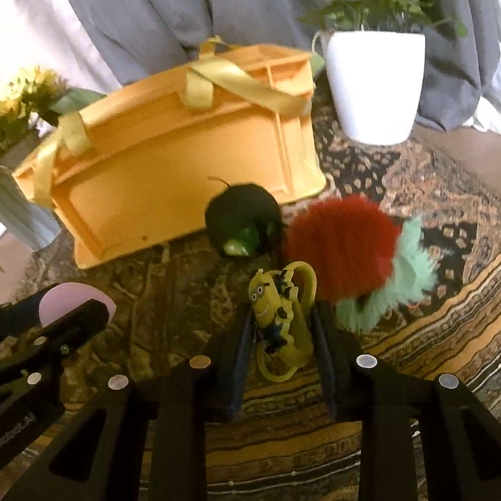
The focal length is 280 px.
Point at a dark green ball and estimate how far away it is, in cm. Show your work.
Position in the image: (244, 218)
Opposite edges: (205, 222), (282, 218)
Apparent size = sqrt((282 - 205)^2 + (222 - 218)^2) = 77 px
Real size ≈ 6.1 cm
Depth = focal length * real size / apparent size = 280 * 6.1 / 77 = 22.2 cm
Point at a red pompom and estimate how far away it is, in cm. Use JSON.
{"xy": [345, 242], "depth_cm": 15.9}
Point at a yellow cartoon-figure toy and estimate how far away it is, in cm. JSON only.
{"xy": [278, 314], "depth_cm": 10.8}
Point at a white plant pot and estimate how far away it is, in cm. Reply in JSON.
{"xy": [376, 86], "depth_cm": 28.1}
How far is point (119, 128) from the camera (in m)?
0.177
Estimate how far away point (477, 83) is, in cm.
28.6
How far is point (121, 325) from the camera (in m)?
0.205
